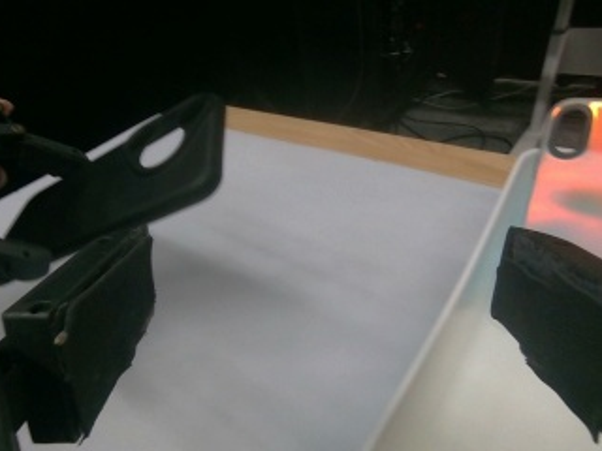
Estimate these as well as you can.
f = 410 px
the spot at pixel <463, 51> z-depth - 175.5 centimeters
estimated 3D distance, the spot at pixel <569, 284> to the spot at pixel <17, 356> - 9.2 centimeters
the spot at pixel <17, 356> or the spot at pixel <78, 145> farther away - the spot at pixel <78, 145>
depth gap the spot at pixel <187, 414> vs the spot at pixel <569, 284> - 18.4 centimeters
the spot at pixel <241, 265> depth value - 35.8 centimeters
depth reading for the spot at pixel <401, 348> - 27.6 centimeters
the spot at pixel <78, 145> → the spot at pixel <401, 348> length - 125.3 centimeters
